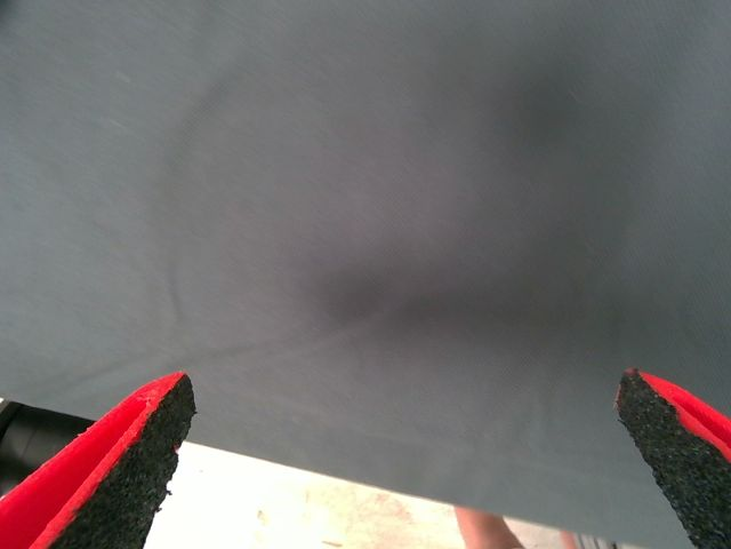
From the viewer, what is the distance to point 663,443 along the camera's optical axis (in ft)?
0.27

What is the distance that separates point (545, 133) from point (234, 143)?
0.10 metres

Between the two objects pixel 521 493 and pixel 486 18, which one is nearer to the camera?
pixel 486 18

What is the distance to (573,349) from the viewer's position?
0.18 metres

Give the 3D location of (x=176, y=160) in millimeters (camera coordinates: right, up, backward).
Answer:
(-64, 41, -147)

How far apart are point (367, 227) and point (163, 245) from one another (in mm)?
78

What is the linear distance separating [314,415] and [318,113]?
139 millimetres

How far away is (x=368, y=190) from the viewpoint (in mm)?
150

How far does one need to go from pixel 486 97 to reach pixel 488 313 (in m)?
0.08

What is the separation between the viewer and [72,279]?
17.7cm

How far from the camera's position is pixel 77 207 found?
0.16 metres

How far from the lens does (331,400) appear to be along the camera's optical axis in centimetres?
20.7

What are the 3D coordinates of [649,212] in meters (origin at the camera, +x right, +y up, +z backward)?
(0.096, 0.024, -0.148)

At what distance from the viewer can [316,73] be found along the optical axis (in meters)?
0.13

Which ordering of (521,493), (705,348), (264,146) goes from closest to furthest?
1. (264,146)
2. (705,348)
3. (521,493)

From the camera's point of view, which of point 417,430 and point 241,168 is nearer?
point 241,168

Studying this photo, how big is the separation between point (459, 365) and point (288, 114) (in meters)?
0.12

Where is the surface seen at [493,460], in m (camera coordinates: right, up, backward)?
(0.064, -0.090, -0.223)

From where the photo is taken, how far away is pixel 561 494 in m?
0.23

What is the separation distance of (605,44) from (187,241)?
150 mm

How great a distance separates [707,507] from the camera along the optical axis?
0.07 m

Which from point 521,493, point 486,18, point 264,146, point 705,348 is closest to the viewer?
point 486,18
